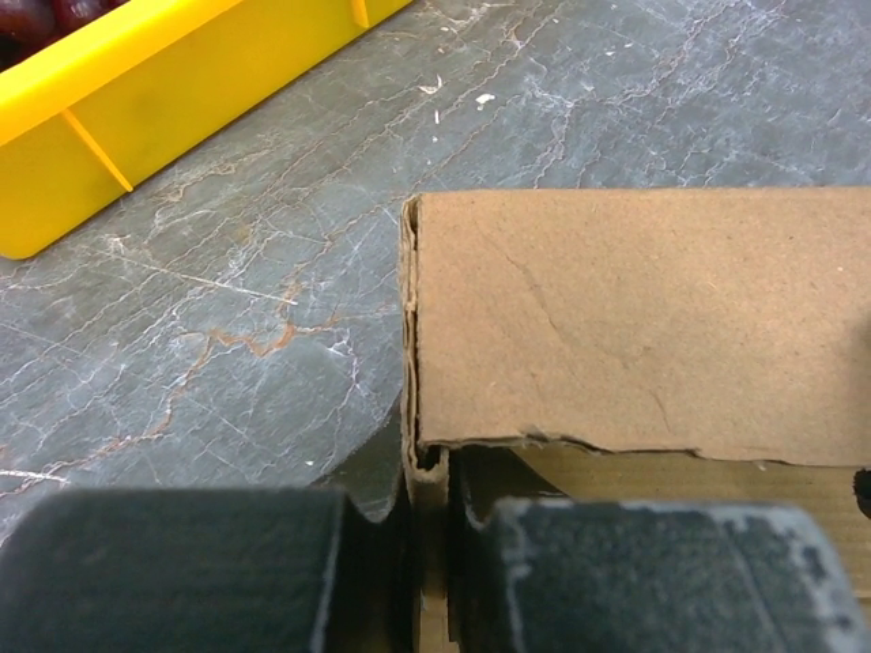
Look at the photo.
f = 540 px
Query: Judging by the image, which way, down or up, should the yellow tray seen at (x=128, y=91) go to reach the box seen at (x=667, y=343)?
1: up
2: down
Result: 2: down
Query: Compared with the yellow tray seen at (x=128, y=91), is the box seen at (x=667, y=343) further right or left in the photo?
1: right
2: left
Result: 1: right
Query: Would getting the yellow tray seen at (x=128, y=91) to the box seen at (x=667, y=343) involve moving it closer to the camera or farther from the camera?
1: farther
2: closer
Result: 2: closer
